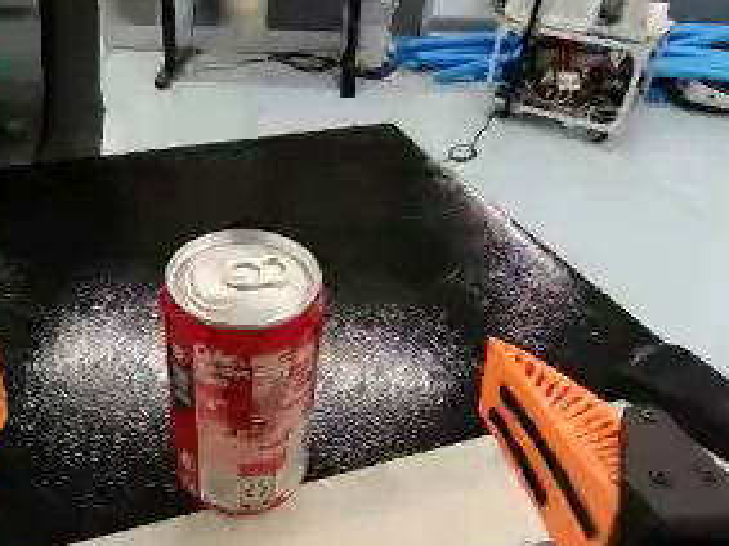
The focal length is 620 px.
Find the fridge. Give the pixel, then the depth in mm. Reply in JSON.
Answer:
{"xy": [114, 227], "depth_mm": 407}

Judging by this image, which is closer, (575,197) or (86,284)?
(86,284)

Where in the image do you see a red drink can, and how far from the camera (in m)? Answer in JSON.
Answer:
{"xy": [240, 382], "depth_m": 0.208}

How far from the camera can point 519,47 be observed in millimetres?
2830

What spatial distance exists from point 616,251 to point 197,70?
7.176ft

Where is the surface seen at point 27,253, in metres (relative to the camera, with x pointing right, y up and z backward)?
(-0.219, 0.011, -0.372)

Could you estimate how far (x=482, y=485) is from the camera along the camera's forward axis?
28.2cm

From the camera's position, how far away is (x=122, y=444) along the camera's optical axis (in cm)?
27.4

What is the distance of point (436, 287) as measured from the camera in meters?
0.395

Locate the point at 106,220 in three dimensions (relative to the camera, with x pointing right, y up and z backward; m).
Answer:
(-0.182, 0.036, -0.414)

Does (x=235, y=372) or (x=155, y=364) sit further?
(x=155, y=364)

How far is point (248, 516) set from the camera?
25.2 cm

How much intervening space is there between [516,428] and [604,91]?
2822mm

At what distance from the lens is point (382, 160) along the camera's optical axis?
0.528 metres

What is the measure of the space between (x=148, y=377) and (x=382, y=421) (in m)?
0.119

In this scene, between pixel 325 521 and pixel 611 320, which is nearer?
pixel 325 521

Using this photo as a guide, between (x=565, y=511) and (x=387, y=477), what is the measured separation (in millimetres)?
135

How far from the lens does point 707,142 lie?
290.1 cm

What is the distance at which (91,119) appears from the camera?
0.721 metres
